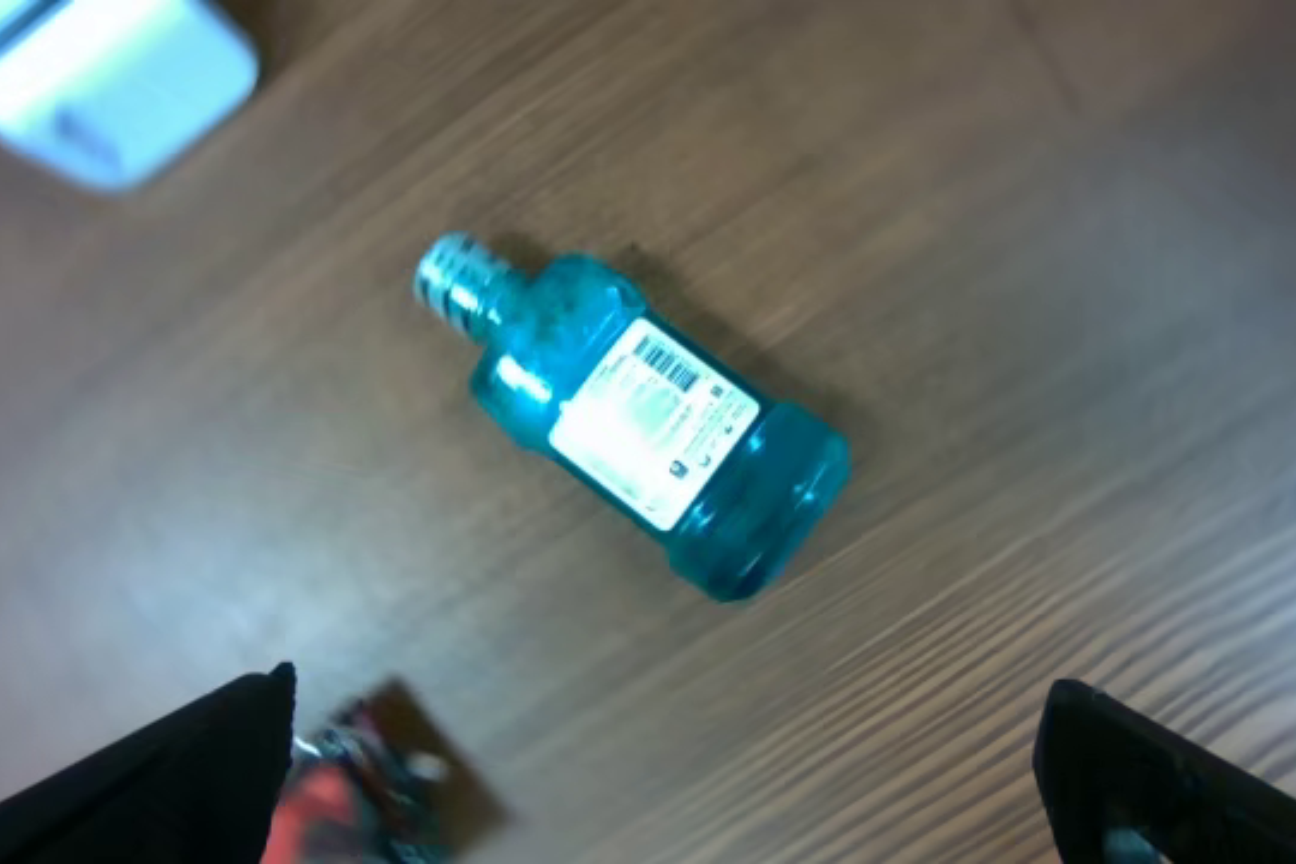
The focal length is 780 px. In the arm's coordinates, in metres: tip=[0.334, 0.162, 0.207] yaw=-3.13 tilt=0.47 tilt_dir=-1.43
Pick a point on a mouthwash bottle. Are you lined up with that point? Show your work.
Mouthwash bottle: at (709, 457)
Going straight down, the gripper lands at: (698, 544)
Offset right in the picture ≈ 0.003 m
Offset up in the picture ≈ 0.031 m
Picture right, in the arm's axes = (cos(yaw), sin(yaw)) = (cos(-3.13), sin(-3.13)) = (-1.000, -0.012)
Picture up, in the arm's axes = (-sin(yaw), cos(yaw)) = (0.012, -1.000)
Move = offset right · picture right + offset up · picture up = 0.003 · (-1.000, -0.012) + 0.031 · (0.012, -1.000) = (-0.003, -0.031) m
Goal = tip + move = (0.334, 0.162) + (-0.003, -0.031) = (0.331, 0.131) m
Length of the move = √((-0.003)² + (-0.031)²) = 0.031 m
Lined up (within 0.02 m)? 0.031 ≥ 0.02, so no
